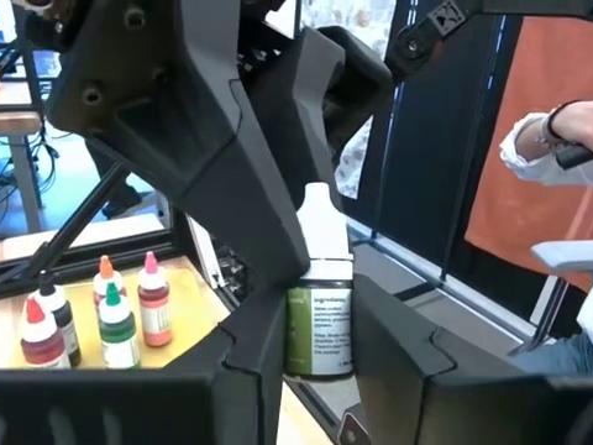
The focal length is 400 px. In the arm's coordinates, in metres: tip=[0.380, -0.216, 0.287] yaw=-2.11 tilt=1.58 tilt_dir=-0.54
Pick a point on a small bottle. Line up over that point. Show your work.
Small bottle: at (320, 303)
Spot straight below the gripper: (319, 296)
Gap right in the picture ≈ -0.001 m
Gap up in the picture ≈ -0.012 m
Picture right, in the arm's axes = (cos(yaw), sin(yaw)) = (cos(-2.11), sin(-2.11)) = (-0.513, -0.858)
Picture up, in the arm's axes = (-sin(yaw), cos(yaw)) = (0.858, -0.513)
Move = gap right · picture right + gap up · picture up = -0.001 · (-0.513, -0.858) + (-0.012) · (0.858, -0.513) = (-0.010, 0.007) m
Goal = tip + move = (0.380, -0.216) + (-0.010, 0.007) = (0.370, -0.209) m
Length of the move = √((-0.010)² + 0.007²) = 0.012 m
Lined up before moving (within 0.02 m)? 0.012 < 0.02, so yes
